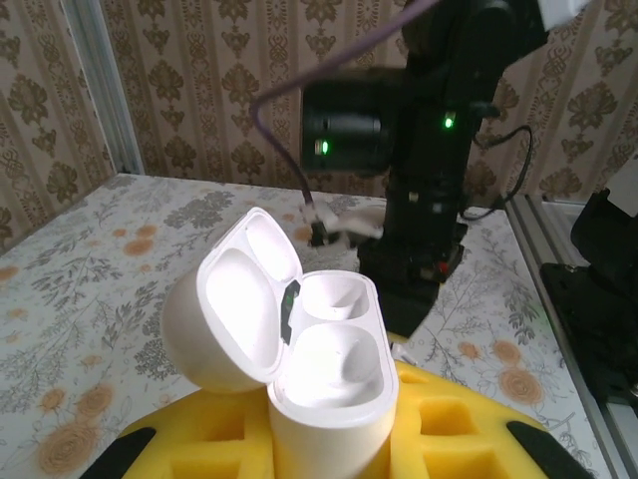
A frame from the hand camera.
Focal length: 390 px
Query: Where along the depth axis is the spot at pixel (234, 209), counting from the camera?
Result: Approx. 63.2 cm.
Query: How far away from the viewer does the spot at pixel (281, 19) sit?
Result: Approx. 59.9 cm.
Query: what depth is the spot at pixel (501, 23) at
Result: Approx. 21.2 cm.
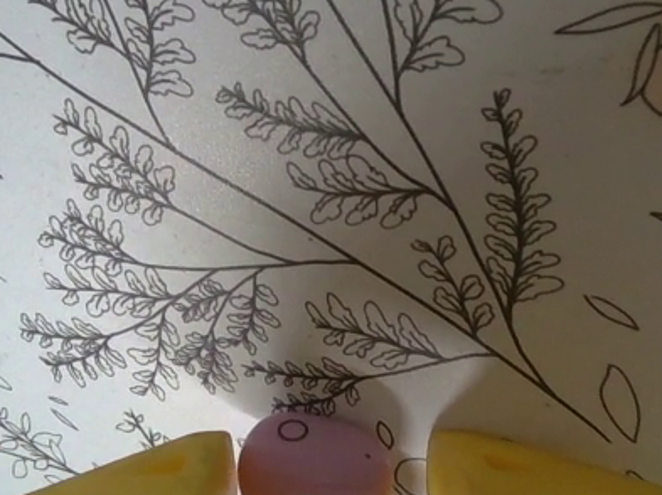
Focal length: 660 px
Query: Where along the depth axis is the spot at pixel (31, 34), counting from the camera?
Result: Approx. 8.0 cm.
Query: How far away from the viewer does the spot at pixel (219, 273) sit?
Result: Approx. 9.0 cm.
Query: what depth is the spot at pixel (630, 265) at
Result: Approx. 7.0 cm.
